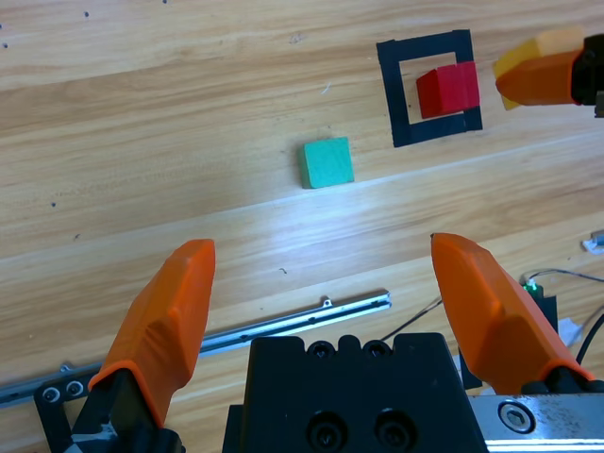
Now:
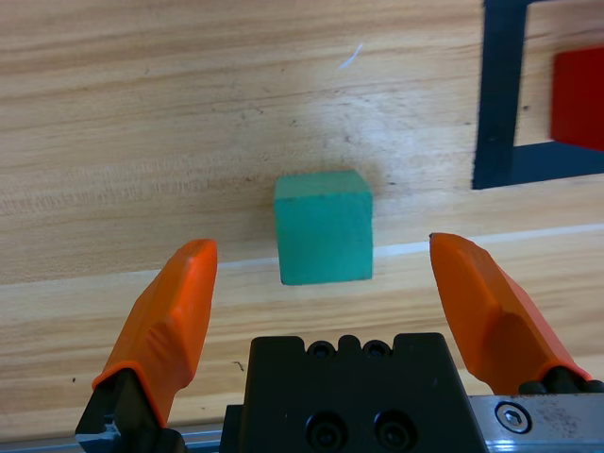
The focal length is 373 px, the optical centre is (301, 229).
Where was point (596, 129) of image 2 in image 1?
[437, 105]
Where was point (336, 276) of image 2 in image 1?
[337, 181]
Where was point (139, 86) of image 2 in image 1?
[226, 108]
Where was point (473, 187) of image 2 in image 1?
[394, 146]
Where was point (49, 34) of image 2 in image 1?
[183, 87]
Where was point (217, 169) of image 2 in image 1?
[265, 147]
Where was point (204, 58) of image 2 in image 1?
[257, 93]
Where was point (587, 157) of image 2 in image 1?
[444, 127]
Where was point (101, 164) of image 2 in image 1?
[204, 149]
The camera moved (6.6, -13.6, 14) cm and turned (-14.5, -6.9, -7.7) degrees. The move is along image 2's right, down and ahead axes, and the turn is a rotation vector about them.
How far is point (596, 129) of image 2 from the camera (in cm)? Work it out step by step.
Same point in image 1: (437, 105)
Lens distortion: small
Without the rotation = (437, 105) rotated by (14.5, 6.9, 7.7) degrees = (538, 4)
Disparity in y = 4 - 129 = -125 px
Pixels from centre = 4 - 229 = -225 px
Depth = (focal length × move down - pixels from centre × move ahead) / disparity = (373 × (-13.6) - (-225) × 14) / (-125) = (-5072.8 - (-3150)) / (-125) = -1922.8 / (-125) = 15.4 cm
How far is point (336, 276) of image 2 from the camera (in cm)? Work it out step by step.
Same point in image 1: (337, 181)
Lens distortion: small
Without the rotation = (337, 181) rotated by (14.5, 6.9, 7.7) degrees = (401, 87)
Disparity in y = 87 - 276 = -189 px
Pixels from centre = 87 - 229 = -142 px
Depth = (focal length × move down - pixels from centre × move ahead) / disparity = (373 × (-13.6) - (-142) × 14) / (-189) = (-5072.8 - (-1988)) / (-189) = -3084.8 / (-189) = 16.3 cm
